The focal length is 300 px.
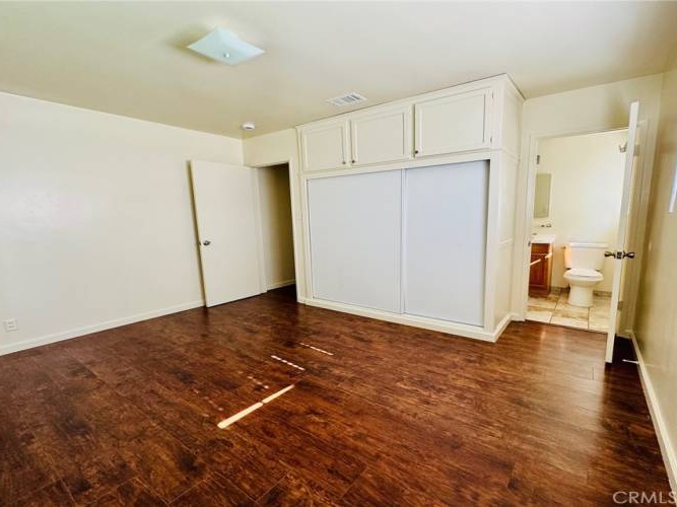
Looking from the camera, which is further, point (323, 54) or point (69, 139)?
point (69, 139)

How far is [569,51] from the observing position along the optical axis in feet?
6.50

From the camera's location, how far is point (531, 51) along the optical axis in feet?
6.59

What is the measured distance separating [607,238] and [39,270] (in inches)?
259

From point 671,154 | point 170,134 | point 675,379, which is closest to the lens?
point 675,379

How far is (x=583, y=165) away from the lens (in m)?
3.81

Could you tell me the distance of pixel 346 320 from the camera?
3.50m

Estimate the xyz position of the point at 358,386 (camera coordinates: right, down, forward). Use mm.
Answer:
(161, 962, 2138)

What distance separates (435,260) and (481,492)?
2017 mm

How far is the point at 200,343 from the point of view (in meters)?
3.06

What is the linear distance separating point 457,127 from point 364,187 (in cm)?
116

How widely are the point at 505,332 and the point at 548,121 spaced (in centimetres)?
214

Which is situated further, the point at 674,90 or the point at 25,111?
the point at 25,111

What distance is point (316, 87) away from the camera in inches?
107

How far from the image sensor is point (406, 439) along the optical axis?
161 cm

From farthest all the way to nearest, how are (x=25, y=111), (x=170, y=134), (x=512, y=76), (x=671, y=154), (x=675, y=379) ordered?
(x=170, y=134)
(x=25, y=111)
(x=512, y=76)
(x=671, y=154)
(x=675, y=379)

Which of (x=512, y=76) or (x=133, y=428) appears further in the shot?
(x=512, y=76)

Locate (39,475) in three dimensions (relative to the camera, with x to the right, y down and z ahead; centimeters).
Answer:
(-147, 110, 160)

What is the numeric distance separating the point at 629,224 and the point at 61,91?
209 inches

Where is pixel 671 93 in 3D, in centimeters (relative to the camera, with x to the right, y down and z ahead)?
(241, -115, 196)

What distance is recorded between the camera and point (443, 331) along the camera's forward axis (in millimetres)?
2962

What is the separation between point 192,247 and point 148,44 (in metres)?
2.65

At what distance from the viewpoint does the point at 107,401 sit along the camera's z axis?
86.1 inches
